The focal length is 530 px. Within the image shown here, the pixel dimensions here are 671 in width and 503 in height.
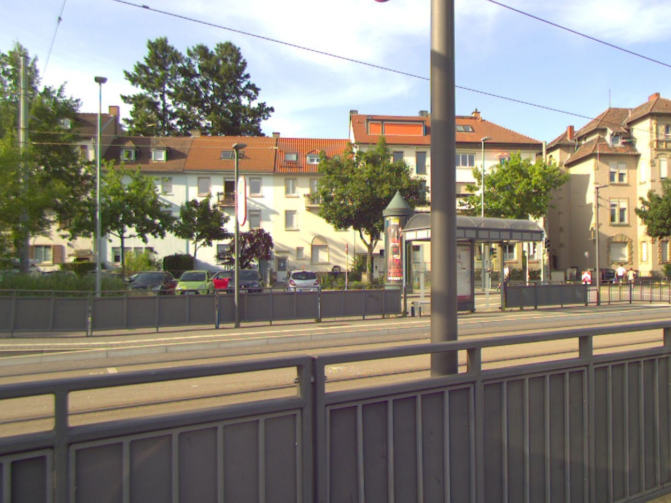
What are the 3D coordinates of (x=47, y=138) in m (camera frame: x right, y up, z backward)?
(-19.46, 7.37, -36.93)

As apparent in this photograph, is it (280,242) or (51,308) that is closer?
(51,308)

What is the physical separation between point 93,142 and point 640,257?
5253cm

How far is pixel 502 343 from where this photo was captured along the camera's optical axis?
10262mm

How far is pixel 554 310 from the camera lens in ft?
50.3

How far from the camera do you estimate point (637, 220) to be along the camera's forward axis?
166ft

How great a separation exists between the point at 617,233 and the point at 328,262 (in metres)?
28.8

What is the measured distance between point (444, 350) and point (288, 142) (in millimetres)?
45091

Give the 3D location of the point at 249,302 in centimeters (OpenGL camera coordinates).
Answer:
(-223, -129, -1390)

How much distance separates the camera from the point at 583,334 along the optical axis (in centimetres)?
1125

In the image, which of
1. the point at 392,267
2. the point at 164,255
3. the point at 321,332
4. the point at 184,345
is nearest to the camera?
the point at 184,345

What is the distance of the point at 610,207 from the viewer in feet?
169

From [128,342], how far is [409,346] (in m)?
5.36

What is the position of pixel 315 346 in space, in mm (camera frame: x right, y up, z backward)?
(-385, -1804, -10475)

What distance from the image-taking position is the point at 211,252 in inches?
1919

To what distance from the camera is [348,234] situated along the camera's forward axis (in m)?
49.6

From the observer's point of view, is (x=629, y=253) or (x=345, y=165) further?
(x=629, y=253)

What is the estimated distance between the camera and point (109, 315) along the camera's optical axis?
12.4m

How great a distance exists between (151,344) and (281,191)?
3991 cm

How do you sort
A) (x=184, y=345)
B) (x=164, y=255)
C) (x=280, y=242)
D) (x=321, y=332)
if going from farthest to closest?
(x=280, y=242)
(x=164, y=255)
(x=321, y=332)
(x=184, y=345)

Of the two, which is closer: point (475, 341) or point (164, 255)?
point (475, 341)

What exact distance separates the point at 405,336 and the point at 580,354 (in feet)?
12.4

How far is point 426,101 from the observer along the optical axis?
6.95ft
